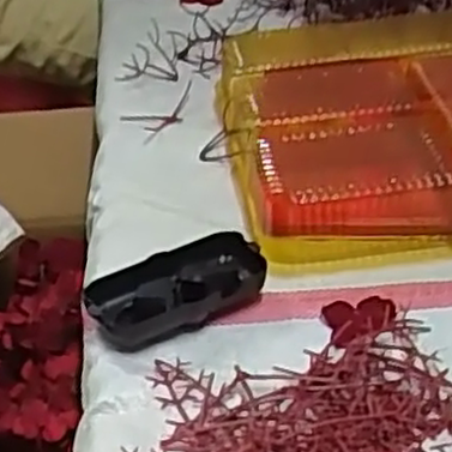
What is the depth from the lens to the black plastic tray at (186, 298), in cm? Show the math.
Opposite edges: (95, 322), (264, 257)
Physical size across the line of sight ≈ 11.0 cm
Size in pixels = √((264 − 95)² + (322 − 257)²) = 181 px
Focal length ≈ 870 px
Distance = focal length × physical size ÷ size in pixels = 870 × 11.0 ÷ 181 = 52.9 cm
